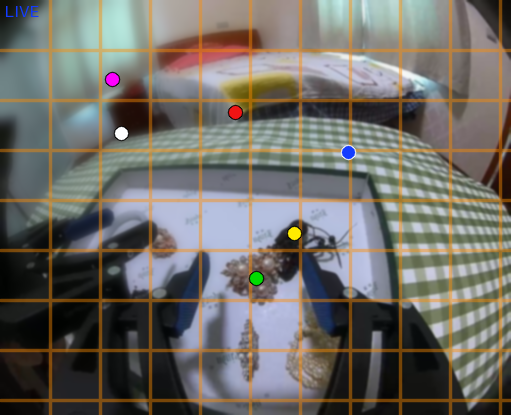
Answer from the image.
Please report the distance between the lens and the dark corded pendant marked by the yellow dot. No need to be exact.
Its depth is about 16 centimeters.

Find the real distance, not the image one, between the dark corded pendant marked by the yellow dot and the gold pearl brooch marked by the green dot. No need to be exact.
Around 5 centimeters.

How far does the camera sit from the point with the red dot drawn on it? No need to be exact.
Estimated at 42 centimeters.

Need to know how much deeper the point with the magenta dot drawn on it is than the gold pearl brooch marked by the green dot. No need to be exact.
Approximately 126 centimeters.

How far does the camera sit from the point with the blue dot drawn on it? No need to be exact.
I'd estimate 25 centimeters.

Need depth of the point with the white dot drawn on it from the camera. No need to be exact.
Estimated at 163 centimeters.

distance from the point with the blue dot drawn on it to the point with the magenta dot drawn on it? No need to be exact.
About 245 centimeters apart.

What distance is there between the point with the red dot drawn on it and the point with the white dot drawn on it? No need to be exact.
~192 centimeters

